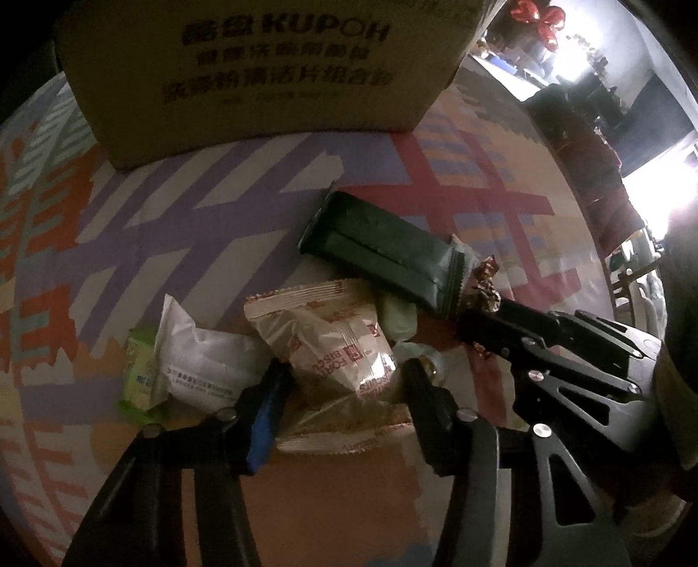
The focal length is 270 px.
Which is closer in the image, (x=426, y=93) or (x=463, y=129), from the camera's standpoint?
(x=426, y=93)

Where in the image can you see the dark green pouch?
(383,248)

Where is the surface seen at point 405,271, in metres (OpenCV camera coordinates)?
(0.030, -0.013, 0.135)

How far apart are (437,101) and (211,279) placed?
0.277m

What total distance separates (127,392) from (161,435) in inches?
2.14

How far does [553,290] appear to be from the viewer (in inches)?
7.51

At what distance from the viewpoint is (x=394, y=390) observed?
0.101 metres

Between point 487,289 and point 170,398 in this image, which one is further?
point 487,289

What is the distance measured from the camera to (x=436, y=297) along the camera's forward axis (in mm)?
134

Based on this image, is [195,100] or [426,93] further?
[426,93]

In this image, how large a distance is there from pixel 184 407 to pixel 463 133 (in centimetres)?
31.2

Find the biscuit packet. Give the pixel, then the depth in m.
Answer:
(331, 344), 0.102 m

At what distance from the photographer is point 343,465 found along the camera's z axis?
4.69 inches

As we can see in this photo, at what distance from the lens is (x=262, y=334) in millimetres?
109

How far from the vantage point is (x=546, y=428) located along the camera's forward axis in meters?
0.061

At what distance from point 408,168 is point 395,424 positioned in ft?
0.548

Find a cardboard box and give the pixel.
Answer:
[261, 66]

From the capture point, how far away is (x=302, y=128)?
0.154m

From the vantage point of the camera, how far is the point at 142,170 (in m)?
0.127

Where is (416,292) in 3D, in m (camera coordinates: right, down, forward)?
(0.035, -0.002, 0.131)
